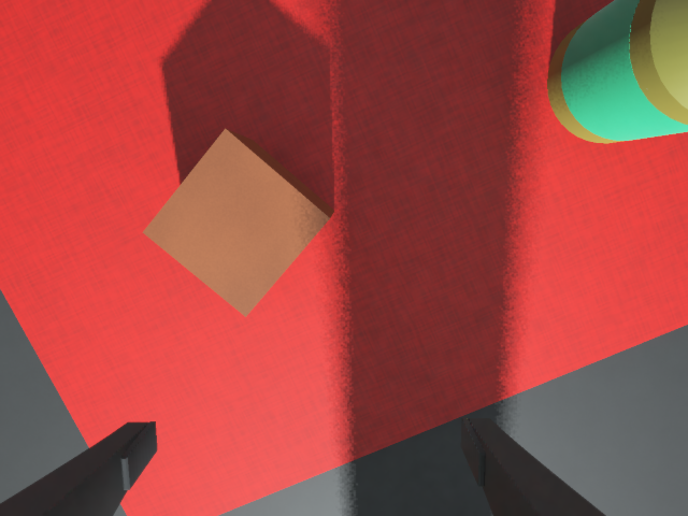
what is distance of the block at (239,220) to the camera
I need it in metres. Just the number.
0.180
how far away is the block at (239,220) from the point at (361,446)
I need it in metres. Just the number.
0.132
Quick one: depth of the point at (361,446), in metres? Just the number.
0.244
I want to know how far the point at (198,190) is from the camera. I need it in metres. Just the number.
0.178
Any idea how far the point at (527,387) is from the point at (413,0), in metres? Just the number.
0.182
